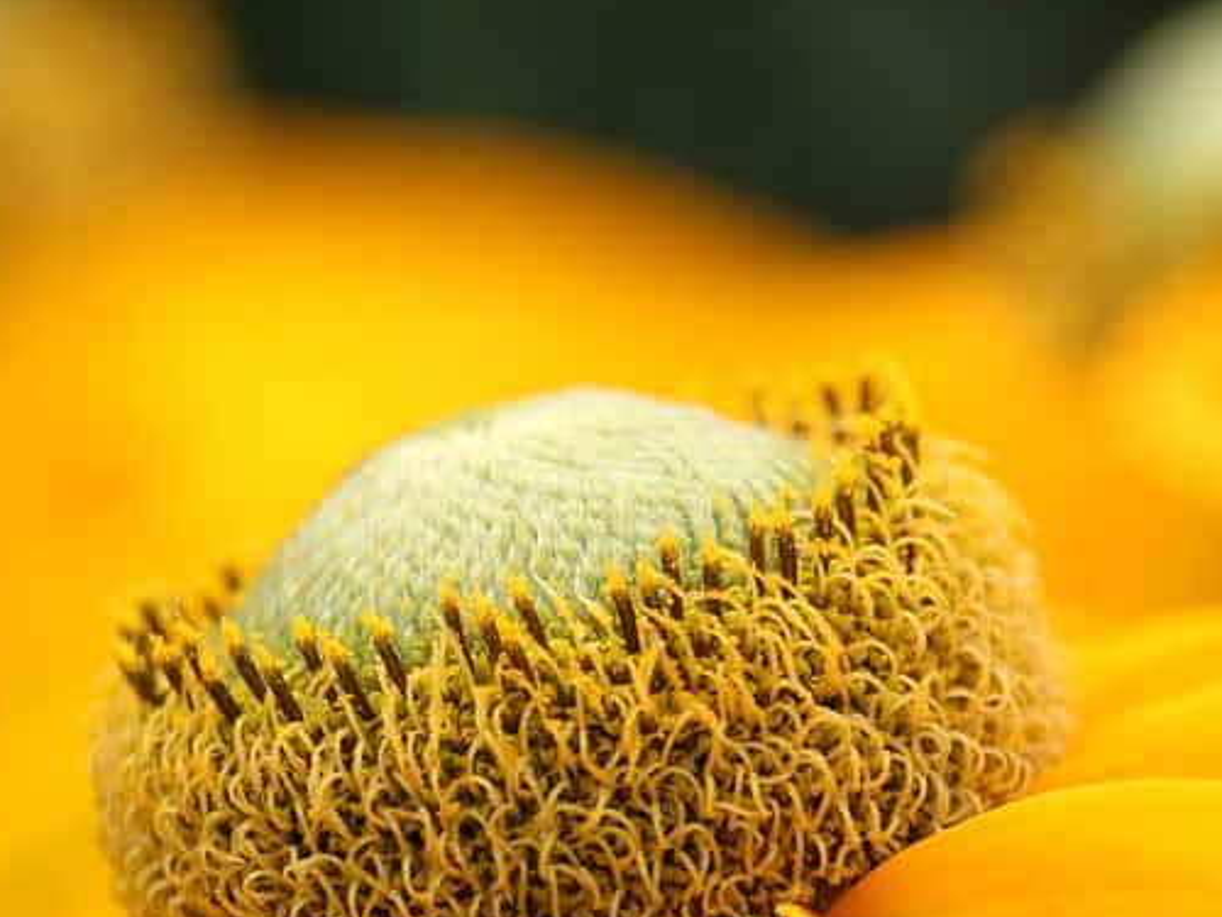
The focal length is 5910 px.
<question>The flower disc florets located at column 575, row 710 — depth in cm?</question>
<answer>about 14.0 centimetres</answer>
